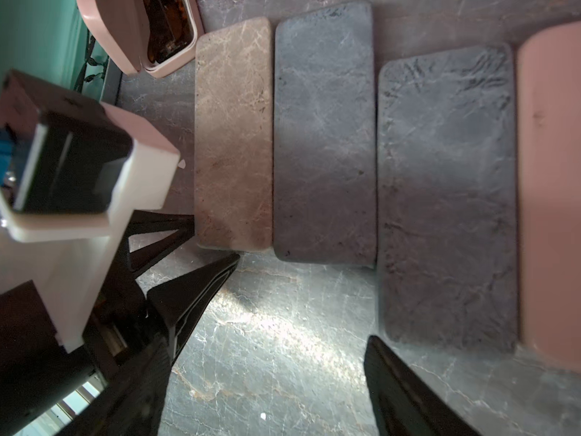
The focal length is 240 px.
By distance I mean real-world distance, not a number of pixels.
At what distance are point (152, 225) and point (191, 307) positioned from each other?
0.064 metres

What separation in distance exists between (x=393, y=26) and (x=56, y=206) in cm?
22.8

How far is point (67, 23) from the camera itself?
9.36 inches

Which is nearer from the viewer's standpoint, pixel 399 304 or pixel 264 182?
pixel 399 304

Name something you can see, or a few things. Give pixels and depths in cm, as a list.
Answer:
- grey case (324, 151): 16.2 cm

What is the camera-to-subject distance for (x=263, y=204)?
0.560ft

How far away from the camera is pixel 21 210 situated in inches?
2.55

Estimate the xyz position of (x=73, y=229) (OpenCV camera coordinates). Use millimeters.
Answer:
(-71, 4, 73)

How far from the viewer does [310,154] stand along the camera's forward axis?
0.164 meters

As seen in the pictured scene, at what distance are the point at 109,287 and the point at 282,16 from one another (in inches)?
9.15

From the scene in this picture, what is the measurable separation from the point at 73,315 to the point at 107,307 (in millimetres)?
14

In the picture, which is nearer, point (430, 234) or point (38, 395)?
point (38, 395)

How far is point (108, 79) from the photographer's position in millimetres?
240

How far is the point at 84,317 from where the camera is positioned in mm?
100

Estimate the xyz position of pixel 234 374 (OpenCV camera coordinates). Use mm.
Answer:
(-48, 124, 206)

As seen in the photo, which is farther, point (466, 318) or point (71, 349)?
point (466, 318)

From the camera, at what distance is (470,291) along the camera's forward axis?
143mm

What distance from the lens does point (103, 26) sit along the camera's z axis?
0.552ft
